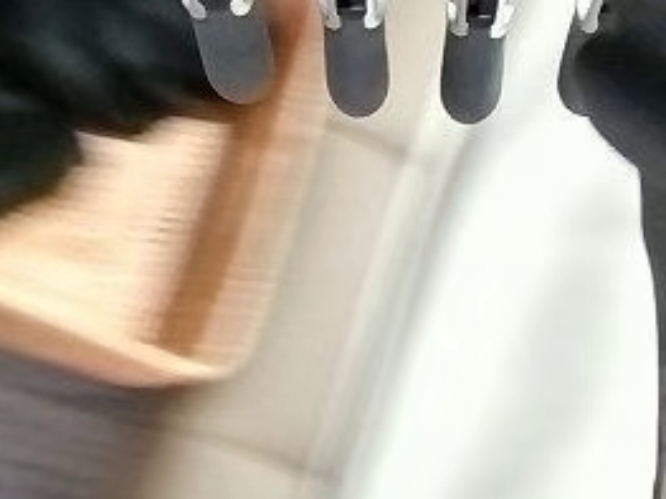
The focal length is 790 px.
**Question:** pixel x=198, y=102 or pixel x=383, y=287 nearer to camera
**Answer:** Pixel x=383, y=287.

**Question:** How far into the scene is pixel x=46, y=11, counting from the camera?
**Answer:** 44.6 centimetres.

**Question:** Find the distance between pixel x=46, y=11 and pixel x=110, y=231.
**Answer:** 14.4 centimetres.

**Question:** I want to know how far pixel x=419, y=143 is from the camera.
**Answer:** 50.7 centimetres.

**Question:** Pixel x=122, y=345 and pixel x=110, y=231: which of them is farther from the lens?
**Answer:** Pixel x=110, y=231.

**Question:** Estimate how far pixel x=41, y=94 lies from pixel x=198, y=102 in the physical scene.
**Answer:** 11.1 centimetres.

